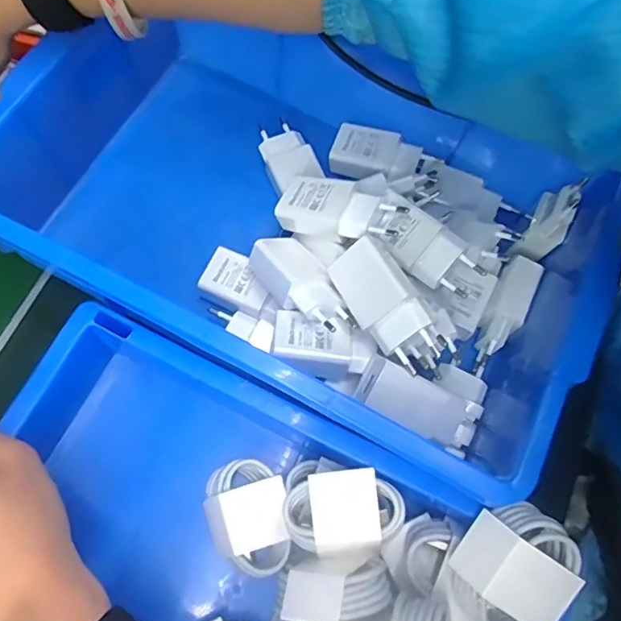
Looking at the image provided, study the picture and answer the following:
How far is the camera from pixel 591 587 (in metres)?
0.474

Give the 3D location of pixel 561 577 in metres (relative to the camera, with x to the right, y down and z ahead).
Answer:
(0.122, 0.130, 0.269)

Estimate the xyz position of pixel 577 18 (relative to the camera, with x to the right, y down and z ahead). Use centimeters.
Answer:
(9.9, -10.9, 20.5)

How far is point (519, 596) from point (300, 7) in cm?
32.7

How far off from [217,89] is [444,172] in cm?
19.6

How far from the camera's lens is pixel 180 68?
0.446 metres

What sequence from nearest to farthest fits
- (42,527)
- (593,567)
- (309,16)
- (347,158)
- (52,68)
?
(42,527), (309,16), (52,68), (347,158), (593,567)

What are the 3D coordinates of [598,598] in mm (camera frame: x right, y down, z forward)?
(243, 244, 469)

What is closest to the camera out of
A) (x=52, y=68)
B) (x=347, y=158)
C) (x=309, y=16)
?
(x=309, y=16)

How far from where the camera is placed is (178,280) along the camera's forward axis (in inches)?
15.86

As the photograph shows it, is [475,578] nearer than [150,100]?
Yes

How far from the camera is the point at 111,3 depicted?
0.293 meters

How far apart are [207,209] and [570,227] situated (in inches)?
10.26

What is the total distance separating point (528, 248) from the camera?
38.7cm

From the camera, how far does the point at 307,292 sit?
33.2cm

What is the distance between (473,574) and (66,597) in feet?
0.631

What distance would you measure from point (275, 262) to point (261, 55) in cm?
18.3

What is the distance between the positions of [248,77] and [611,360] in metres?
0.333

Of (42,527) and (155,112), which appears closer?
(42,527)

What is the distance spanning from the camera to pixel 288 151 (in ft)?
1.336

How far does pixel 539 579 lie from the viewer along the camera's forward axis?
0.269m

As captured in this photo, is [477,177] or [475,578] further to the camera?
[477,177]

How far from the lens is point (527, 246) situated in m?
0.387
